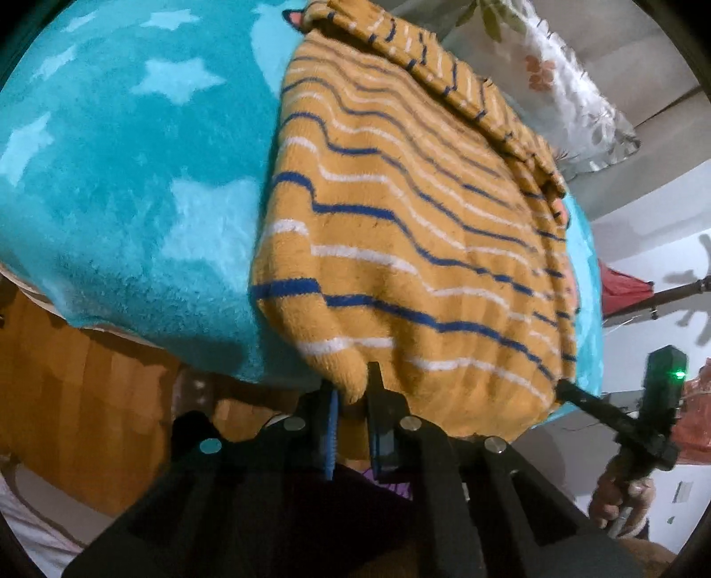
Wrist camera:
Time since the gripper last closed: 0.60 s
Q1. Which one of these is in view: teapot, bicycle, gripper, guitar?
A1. Gripper

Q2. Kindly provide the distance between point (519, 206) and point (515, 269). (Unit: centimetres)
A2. roughly 10.8 cm

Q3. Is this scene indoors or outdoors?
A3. Indoors, in a room

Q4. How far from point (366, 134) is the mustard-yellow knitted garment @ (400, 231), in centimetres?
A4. roughly 6.5 cm

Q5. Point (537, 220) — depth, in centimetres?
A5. roughly 25.3 cm

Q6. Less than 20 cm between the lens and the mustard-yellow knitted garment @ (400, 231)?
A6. yep

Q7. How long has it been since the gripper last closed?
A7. It has been 0.60 s since the gripper last closed.

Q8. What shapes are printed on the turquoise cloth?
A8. Pale stars

